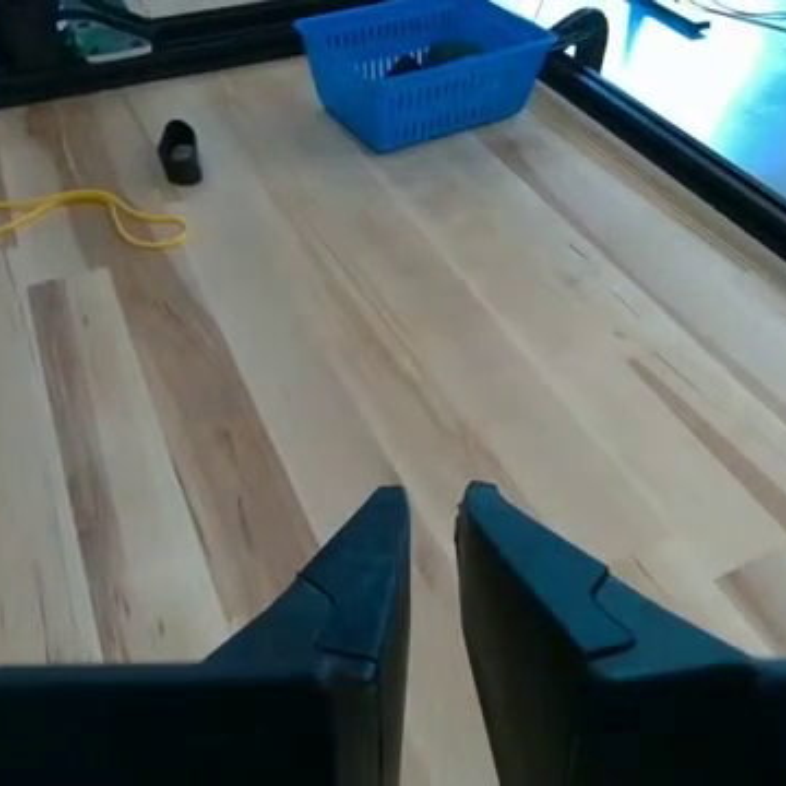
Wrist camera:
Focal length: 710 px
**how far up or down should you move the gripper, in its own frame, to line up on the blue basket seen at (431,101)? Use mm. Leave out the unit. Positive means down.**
-71

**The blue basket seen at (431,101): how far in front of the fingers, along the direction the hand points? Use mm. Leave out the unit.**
411

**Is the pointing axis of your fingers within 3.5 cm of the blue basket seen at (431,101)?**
No

